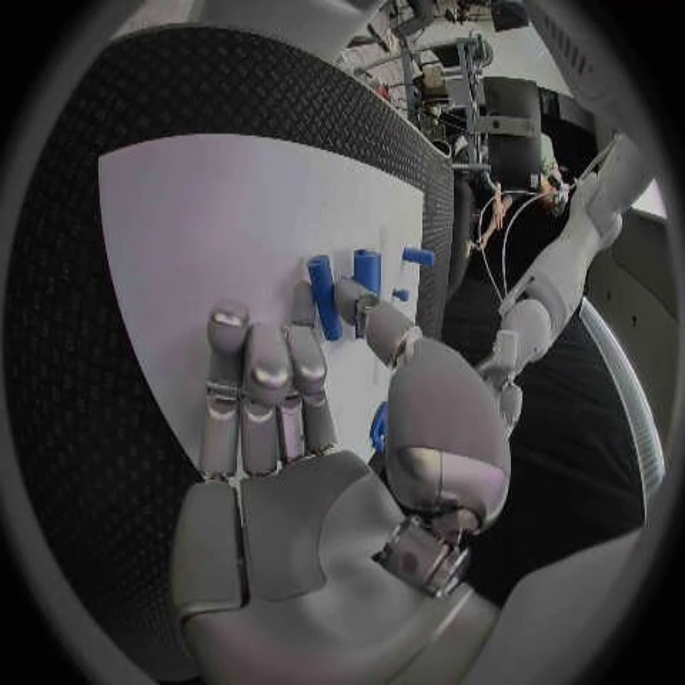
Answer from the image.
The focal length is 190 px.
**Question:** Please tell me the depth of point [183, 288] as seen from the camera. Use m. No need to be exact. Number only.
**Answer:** 0.08

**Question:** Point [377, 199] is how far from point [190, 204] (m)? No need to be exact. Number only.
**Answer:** 0.18

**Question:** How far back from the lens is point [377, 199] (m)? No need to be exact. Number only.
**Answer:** 0.18

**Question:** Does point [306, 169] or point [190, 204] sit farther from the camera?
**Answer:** point [306, 169]

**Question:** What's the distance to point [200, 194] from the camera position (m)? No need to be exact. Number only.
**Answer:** 0.07

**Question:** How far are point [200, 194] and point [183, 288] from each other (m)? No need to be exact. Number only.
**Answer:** 0.04

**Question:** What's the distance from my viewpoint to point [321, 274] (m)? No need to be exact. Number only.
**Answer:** 0.13

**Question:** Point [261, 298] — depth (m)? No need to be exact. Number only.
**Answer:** 0.11

